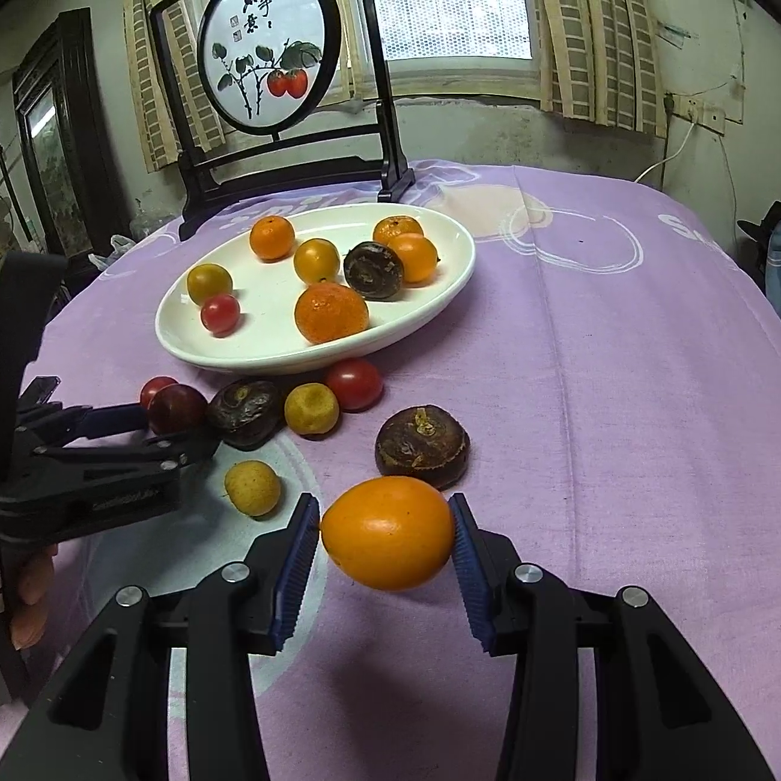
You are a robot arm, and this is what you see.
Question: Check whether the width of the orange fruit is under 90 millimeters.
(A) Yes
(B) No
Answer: (A) Yes

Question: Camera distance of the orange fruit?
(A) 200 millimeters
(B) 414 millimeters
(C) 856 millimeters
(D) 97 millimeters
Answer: (D) 97 millimeters

